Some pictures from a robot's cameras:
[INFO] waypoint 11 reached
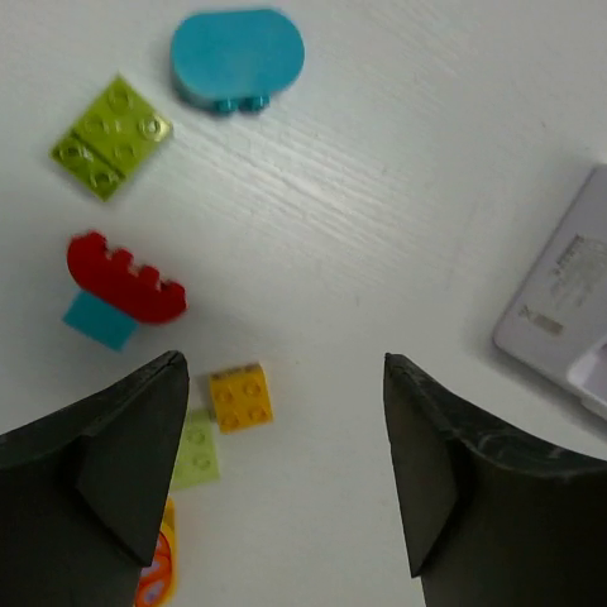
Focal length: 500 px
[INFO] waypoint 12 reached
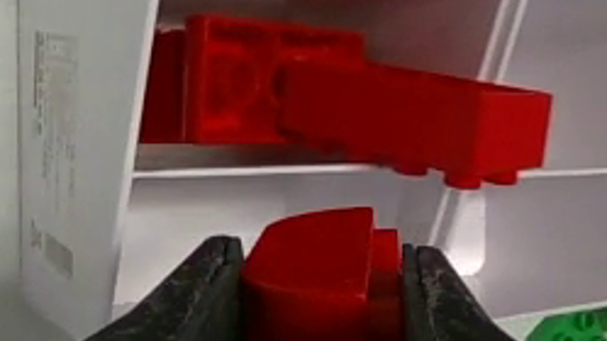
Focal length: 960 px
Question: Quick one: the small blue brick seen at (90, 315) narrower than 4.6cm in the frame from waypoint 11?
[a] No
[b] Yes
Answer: b

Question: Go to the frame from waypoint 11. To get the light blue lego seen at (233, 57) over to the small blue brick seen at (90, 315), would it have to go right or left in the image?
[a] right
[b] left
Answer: b

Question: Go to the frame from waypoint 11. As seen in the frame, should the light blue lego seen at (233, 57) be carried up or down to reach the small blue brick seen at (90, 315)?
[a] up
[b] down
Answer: b

